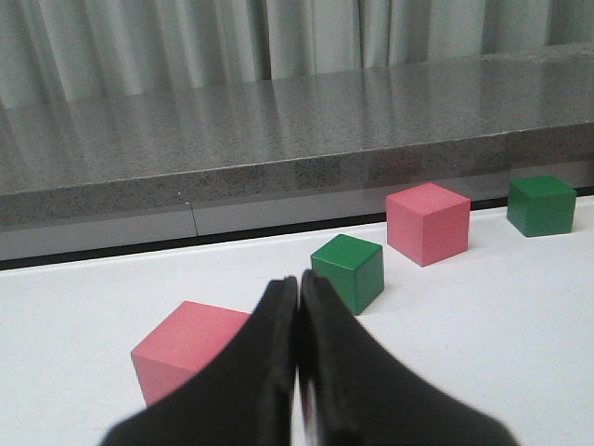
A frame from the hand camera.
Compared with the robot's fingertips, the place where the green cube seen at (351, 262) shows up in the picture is higher.
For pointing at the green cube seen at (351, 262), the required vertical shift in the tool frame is down.
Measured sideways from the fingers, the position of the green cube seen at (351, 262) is 5.1 cm to the right.
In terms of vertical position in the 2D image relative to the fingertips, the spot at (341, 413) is further down.
